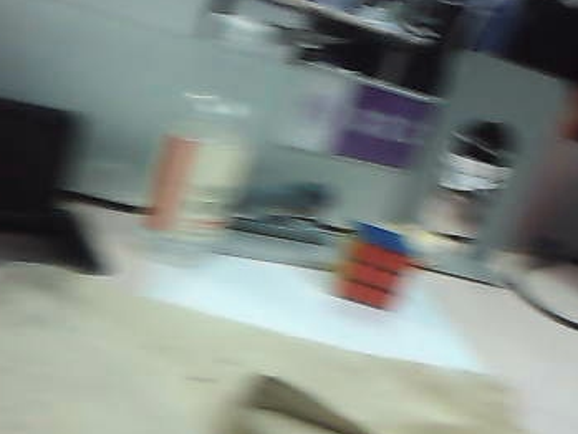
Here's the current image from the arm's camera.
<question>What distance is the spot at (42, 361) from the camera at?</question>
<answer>38.1 cm</answer>
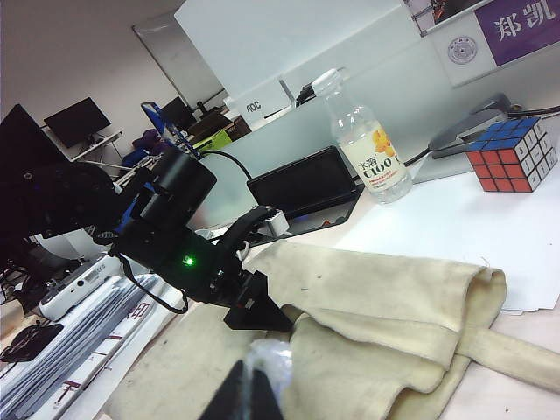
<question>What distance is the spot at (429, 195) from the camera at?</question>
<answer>53.4 cm</answer>
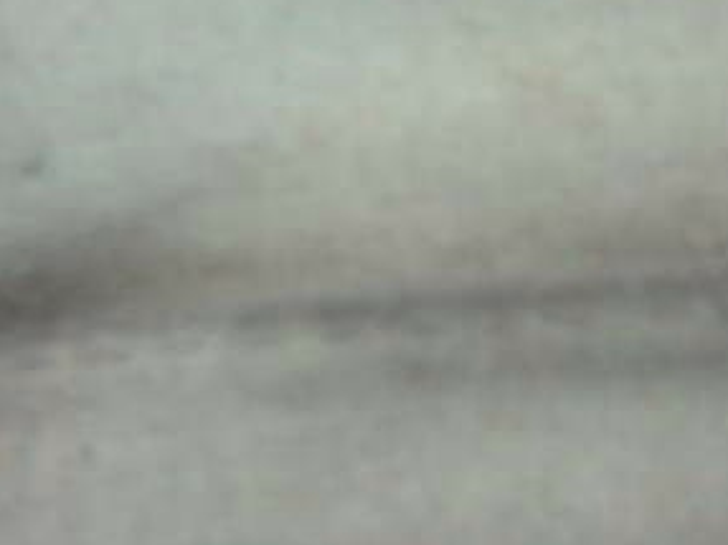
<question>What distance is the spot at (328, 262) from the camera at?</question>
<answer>10.2 cm</answer>
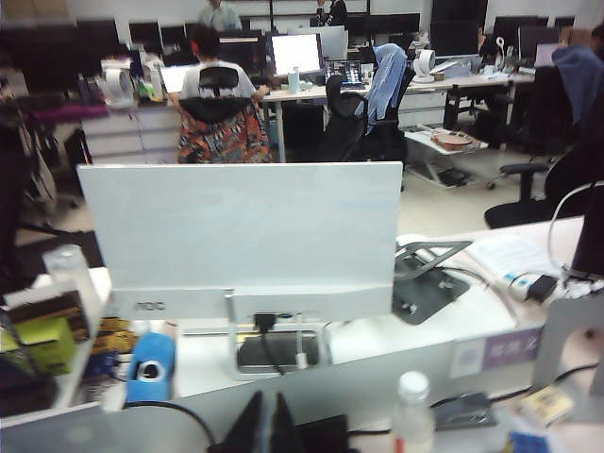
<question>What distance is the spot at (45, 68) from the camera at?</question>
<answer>381.9 cm</answer>
